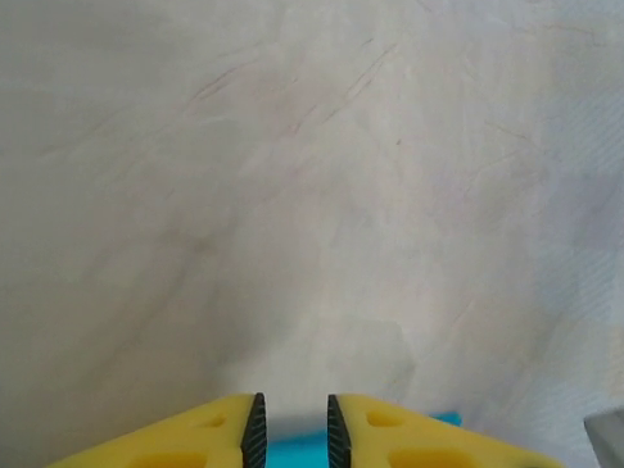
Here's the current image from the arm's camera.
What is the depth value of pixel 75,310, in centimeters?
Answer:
7 cm
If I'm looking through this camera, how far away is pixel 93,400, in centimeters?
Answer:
8 cm
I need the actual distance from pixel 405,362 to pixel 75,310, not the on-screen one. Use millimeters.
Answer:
96 mm
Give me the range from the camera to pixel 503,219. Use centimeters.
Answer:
18 cm
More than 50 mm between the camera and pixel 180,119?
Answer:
yes
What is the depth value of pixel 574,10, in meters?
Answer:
0.20 m
